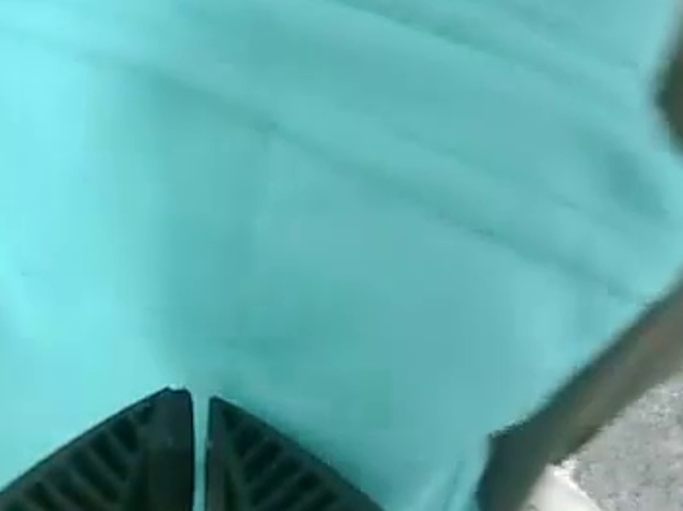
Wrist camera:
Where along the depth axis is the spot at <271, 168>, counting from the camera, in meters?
I'd estimate 0.137 meters.

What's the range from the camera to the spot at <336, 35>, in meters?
0.137 meters, roughly.

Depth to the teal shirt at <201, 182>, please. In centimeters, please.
About 13.9 centimeters.

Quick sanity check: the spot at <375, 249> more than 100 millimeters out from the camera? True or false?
True

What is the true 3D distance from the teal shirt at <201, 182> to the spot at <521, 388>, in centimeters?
approx 6.0 centimeters

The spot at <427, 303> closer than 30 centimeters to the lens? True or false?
True

